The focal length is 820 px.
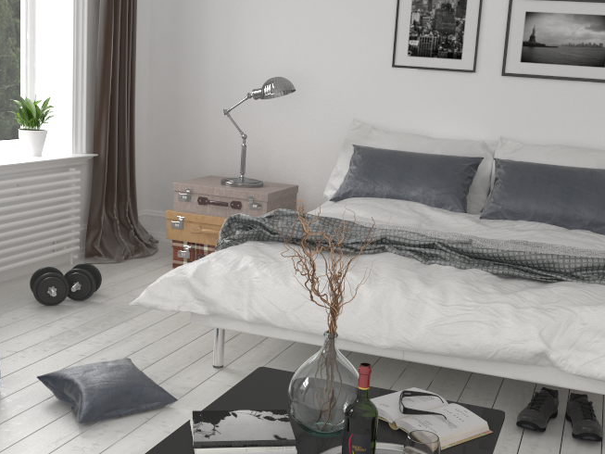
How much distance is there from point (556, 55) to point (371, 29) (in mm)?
1198

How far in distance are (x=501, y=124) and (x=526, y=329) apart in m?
2.48

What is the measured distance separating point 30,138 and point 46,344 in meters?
1.70

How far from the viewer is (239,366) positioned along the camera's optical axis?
3.62m

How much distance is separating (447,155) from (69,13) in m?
2.48

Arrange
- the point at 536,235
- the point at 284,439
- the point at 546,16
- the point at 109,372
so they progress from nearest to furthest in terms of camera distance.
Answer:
the point at 284,439, the point at 109,372, the point at 536,235, the point at 546,16

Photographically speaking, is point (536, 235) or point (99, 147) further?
point (99, 147)

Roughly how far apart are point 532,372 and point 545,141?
2402 mm

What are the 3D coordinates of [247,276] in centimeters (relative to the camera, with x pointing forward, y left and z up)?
(338, 22, -20)

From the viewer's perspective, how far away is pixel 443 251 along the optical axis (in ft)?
11.4

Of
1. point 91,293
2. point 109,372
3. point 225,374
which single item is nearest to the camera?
point 109,372

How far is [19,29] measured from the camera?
17.1ft

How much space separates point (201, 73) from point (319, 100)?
2.94 ft

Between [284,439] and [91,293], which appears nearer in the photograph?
[284,439]

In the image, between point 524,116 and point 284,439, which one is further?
point 524,116

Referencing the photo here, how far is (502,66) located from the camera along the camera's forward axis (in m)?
5.07

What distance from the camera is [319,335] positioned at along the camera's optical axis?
3233 millimetres

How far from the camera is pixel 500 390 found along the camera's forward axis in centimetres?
349

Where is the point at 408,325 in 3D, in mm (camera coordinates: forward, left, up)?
(3081, -399, -372)

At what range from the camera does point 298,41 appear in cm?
554

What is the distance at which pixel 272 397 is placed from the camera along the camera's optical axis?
2.47 metres

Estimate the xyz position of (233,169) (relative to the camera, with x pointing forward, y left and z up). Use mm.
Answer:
(5852, 488, 409)

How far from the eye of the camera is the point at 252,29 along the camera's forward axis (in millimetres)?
5643
